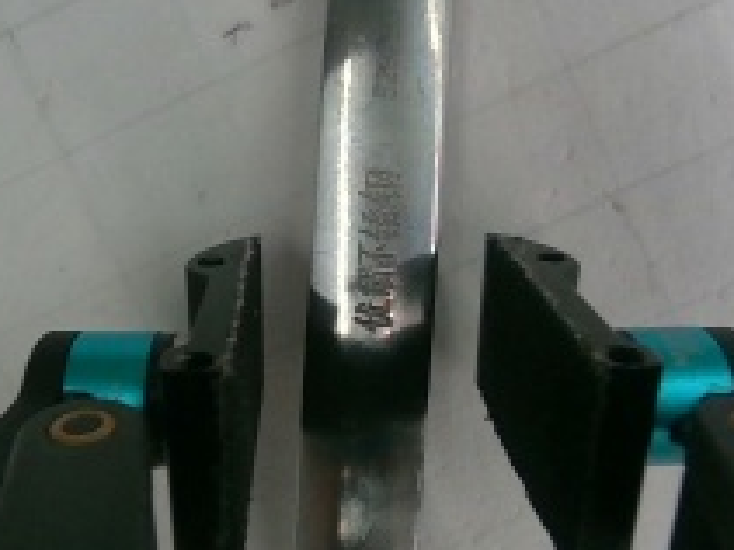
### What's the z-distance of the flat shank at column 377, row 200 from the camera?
The flat shank at column 377, row 200 has a depth from the camera of 9.8 cm.

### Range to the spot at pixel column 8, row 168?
Looking through the camera, the spot at pixel column 8, row 168 is about 10.6 cm away.

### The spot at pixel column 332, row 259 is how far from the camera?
The spot at pixel column 332, row 259 appears at a camera distance of 9.8 cm.

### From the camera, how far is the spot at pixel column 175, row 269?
The estimated depth of the spot at pixel column 175, row 269 from the camera is 11.0 cm.

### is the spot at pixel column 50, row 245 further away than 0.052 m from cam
yes

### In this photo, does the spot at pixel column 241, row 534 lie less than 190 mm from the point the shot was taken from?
yes

